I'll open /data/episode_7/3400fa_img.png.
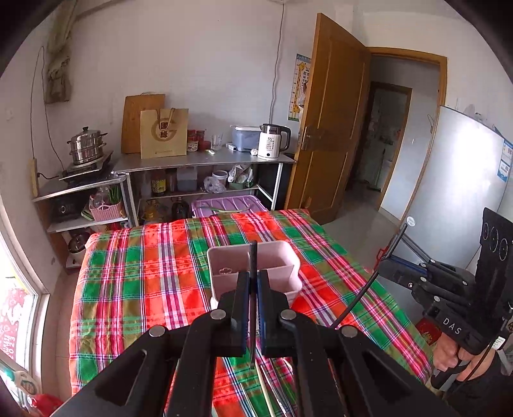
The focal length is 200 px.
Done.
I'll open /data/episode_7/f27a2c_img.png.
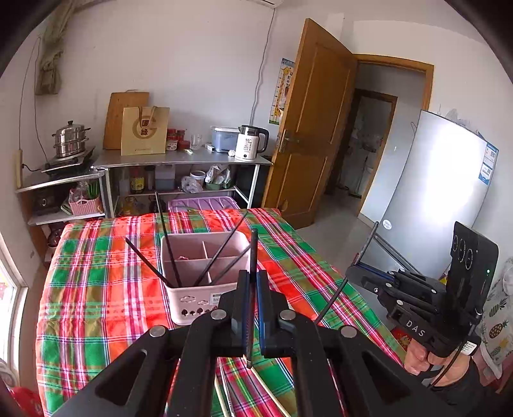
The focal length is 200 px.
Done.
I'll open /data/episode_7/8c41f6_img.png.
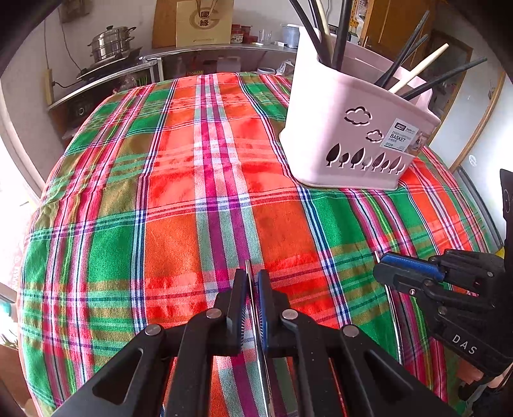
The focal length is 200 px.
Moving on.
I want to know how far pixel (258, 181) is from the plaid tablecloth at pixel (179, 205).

69 mm

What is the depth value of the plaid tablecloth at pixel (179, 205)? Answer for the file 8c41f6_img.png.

147 mm

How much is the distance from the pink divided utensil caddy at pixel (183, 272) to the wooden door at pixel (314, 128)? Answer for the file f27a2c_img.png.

1536 mm

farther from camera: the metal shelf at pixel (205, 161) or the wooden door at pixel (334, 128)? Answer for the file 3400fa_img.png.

The wooden door

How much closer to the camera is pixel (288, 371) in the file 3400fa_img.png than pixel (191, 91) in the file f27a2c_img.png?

929 mm

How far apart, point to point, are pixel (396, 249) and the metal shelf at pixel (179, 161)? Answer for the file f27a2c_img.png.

1324 mm

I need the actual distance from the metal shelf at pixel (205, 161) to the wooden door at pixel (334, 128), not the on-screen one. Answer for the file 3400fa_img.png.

1043 mm

